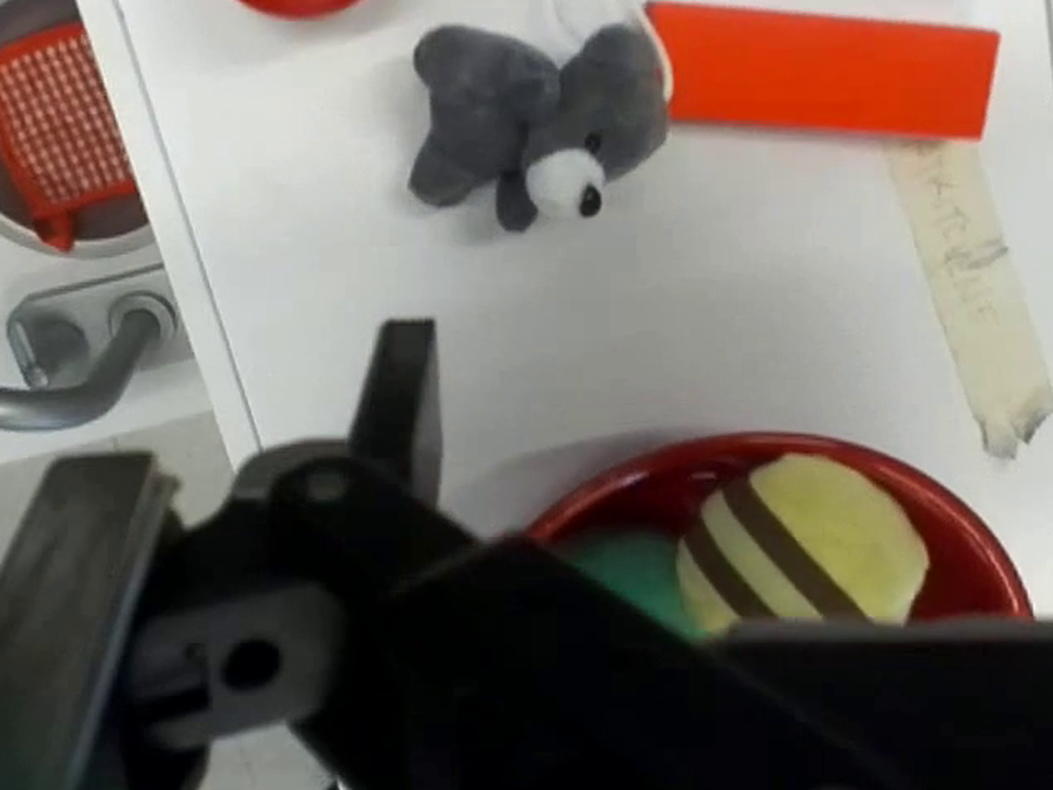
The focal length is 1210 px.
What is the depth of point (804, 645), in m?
0.10
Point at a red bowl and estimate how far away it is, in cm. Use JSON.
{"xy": [977, 537], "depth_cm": 31.2}
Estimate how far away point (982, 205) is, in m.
0.34
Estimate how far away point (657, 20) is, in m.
0.31
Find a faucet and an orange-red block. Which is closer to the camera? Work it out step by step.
Faucet: at (28, 402), depth ≈ 56.0 cm
Orange-red block: at (820, 73), depth ≈ 31.4 cm
Depths: 31.4 < 56.0
Closer to the camera: orange-red block
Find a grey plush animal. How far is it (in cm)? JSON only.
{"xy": [491, 111], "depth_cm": 29.2}
